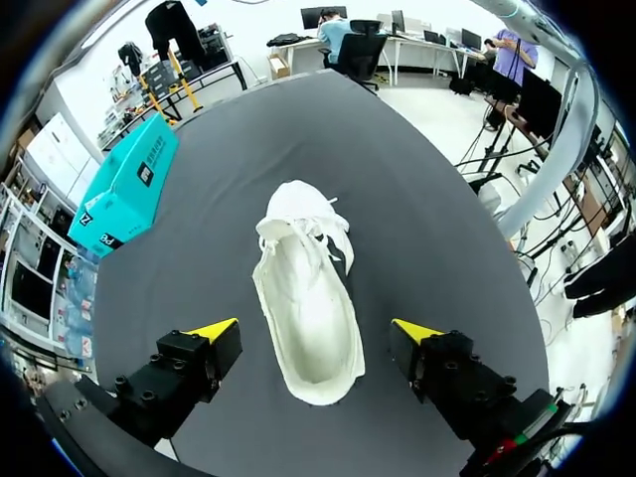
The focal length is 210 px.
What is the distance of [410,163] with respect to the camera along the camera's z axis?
361 millimetres

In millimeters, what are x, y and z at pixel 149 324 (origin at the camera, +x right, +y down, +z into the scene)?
(-311, 151, 278)

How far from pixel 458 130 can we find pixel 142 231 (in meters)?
2.523

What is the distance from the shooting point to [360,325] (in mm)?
245

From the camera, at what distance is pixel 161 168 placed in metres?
0.461

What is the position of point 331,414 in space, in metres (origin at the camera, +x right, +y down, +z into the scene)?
(0.019, 0.211, 0.195)

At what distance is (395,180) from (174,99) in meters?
3.481

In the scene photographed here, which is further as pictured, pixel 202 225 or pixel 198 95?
pixel 198 95

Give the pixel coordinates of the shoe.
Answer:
[309, 303]

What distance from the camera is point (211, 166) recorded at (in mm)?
452

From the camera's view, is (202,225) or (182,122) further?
(182,122)

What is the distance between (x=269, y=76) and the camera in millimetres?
2289

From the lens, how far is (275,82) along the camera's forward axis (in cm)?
70.3

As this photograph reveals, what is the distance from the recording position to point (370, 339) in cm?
23.5

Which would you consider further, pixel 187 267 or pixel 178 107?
pixel 178 107

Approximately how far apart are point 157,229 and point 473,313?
2.050 ft

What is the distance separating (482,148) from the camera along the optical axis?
142.6cm

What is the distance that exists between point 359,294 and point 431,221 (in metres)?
0.168
